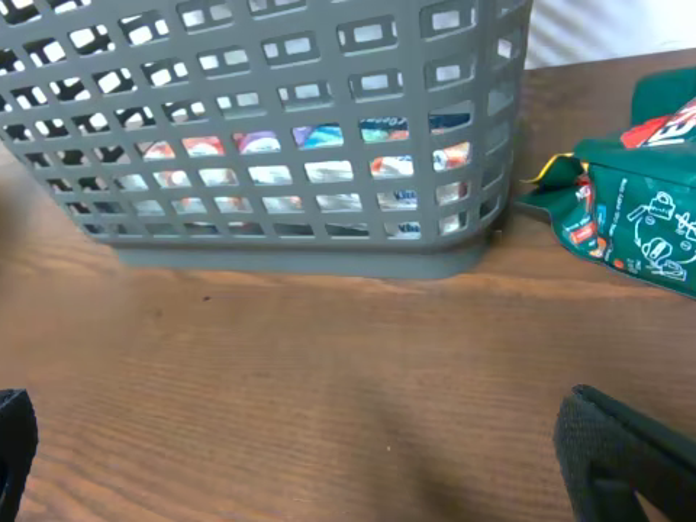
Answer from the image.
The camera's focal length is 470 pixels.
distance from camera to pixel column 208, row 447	26.0 cm
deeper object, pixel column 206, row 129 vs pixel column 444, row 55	Pixel column 206, row 129
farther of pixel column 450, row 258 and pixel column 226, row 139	Pixel column 450, row 258
